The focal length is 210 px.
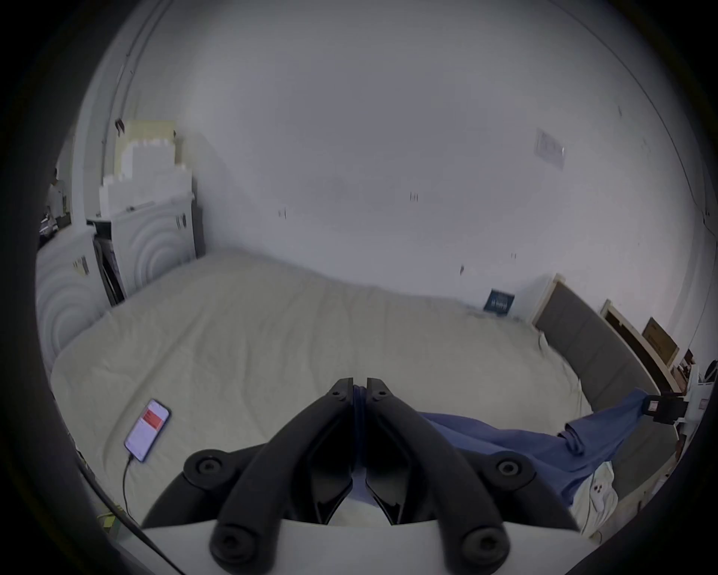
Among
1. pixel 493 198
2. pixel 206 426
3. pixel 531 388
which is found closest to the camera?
pixel 206 426

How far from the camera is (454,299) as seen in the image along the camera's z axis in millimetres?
1100

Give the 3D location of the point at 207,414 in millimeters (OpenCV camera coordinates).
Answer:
(-351, 290, 348)

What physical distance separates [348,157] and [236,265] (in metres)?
0.768

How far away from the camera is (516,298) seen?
3.377 ft

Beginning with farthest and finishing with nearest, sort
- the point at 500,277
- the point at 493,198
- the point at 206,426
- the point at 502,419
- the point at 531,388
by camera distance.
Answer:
the point at 500,277 > the point at 493,198 > the point at 531,388 > the point at 502,419 > the point at 206,426

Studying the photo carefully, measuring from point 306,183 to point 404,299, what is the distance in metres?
0.745

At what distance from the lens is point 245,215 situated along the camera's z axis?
1070mm

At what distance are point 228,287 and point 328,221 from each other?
0.571m

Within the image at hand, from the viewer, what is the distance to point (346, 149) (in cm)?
85.3

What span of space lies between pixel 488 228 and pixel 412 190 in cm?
42.7

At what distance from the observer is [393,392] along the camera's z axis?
525mm

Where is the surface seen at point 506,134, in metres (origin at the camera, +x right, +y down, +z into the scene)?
(0.705, -0.735, 0.672)

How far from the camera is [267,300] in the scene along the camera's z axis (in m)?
0.777

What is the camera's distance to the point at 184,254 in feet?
3.235

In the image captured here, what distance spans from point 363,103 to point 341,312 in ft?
3.128

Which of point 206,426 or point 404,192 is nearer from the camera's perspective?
point 206,426

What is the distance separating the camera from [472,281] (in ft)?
3.409

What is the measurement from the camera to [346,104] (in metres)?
0.743

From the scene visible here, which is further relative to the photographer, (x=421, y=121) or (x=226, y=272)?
(x=226, y=272)

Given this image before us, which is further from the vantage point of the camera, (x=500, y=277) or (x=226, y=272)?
(x=500, y=277)

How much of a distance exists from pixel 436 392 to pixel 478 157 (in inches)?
39.06

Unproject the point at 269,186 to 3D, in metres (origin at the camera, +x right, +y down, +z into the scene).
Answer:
(-0.476, -0.538, 0.978)
